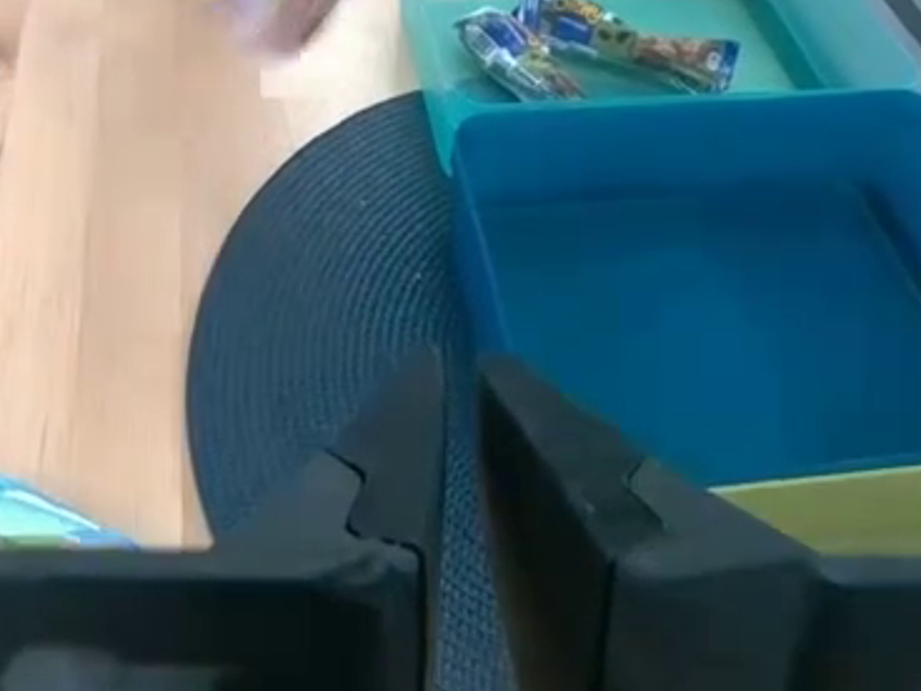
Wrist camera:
Compared with the fingertips, the blue plastic tray at (x=762, y=264) sits off to the side by 197 millimetres right.
Depth-wise, along the approach, the blue plastic tray at (x=762, y=264) lies in front of the fingers by 313 millimetres.
